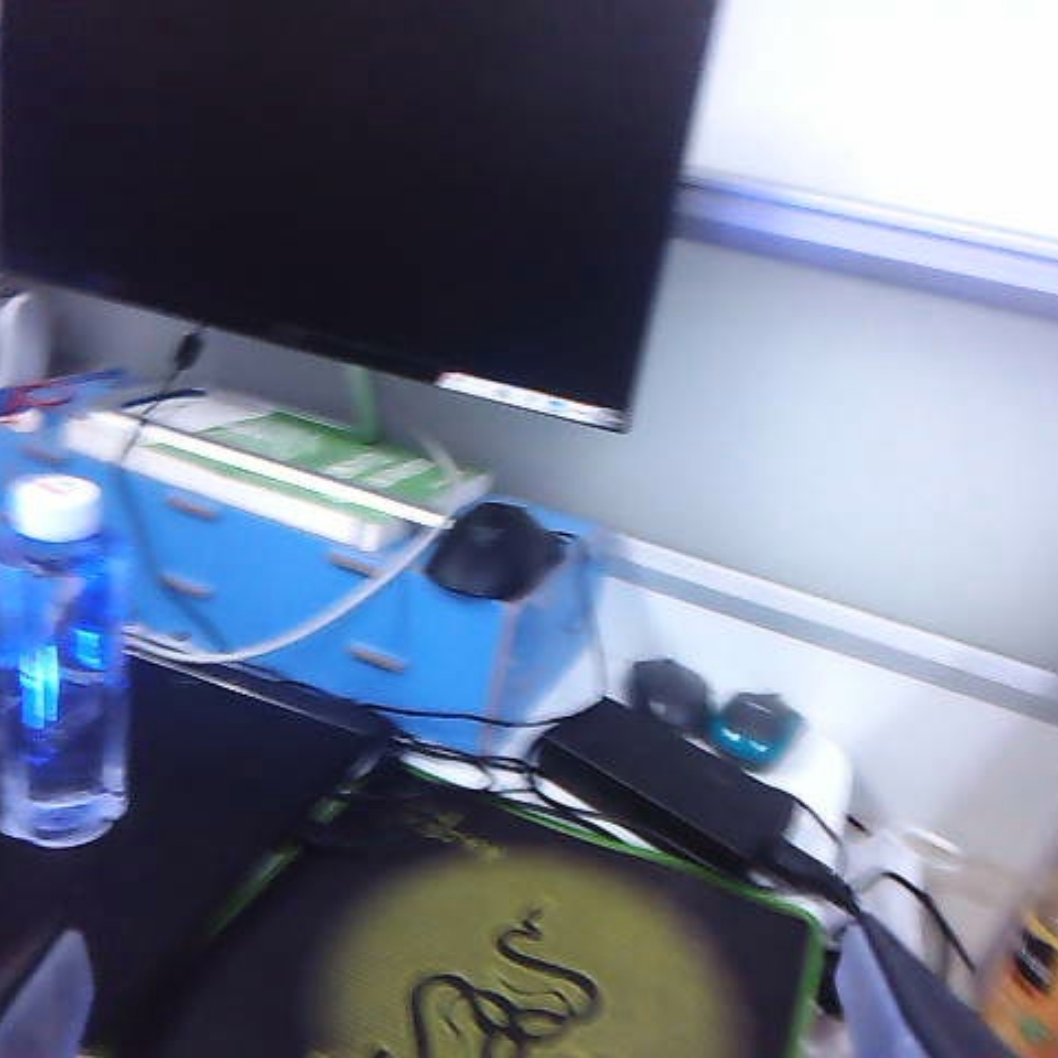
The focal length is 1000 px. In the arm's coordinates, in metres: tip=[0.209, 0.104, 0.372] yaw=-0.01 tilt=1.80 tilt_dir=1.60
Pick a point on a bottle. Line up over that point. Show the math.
Bottle: pixel (56, 664)
Spot straight below the gripper: below the image
Offset right in the image ≈ -0.198 m
Offset up in the image ≈ 0.331 m
Image right, in the arm's axes = (cos(yaw), sin(yaw)) = (cos(-0.01), sin(-0.01)) = (1.000, -0.010)
Image up, in the arm's axes = (-sin(yaw), cos(yaw)) = (0.010, 1.000)
Move = offset right · image right + offset up · image up = -0.198 · (1.000, -0.010) + 0.331 · (0.010, 1.000) = (-0.195, 0.333) m
Target = tip + move = (0.209, 0.104) + (-0.195, 0.333) = (0.014, 0.437) m
Length of the move = √((-0.195)² + 0.333²) = 0.386 m
Lined up already (within 0.02 m)? 0.386 ≥ 0.02, so no
